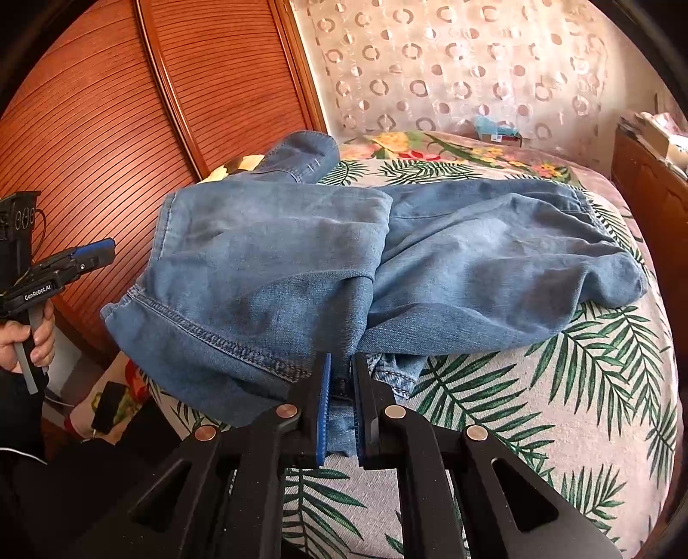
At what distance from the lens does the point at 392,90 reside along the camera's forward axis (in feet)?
5.066

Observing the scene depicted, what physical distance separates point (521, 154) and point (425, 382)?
4.463 ft

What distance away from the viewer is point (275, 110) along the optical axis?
3.180ft

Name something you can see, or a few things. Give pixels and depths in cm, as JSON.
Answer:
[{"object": "pants", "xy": [301, 258], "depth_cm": 20.8}, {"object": "bed", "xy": [559, 387], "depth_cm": 12.1}]

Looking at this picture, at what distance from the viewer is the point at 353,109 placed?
1.797m

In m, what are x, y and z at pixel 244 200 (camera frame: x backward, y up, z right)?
(-0.286, 0.112, -0.113)

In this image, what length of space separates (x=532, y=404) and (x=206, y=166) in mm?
1033

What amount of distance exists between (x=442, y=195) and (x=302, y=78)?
49.34 inches

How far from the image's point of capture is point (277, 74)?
0.889m

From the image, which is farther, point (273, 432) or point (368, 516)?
point (368, 516)

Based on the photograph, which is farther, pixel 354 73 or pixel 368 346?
pixel 354 73

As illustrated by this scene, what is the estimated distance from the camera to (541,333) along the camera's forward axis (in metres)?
0.144

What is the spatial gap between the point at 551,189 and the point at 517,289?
0.197 m

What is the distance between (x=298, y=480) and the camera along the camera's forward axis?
13.5cm

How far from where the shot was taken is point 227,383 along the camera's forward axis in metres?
0.164

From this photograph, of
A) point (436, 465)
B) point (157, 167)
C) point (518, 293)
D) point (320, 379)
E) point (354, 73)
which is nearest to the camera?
point (436, 465)

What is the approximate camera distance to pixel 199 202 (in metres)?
0.288

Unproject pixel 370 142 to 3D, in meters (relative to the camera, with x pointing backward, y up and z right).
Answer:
(-1.147, 0.748, 0.147)
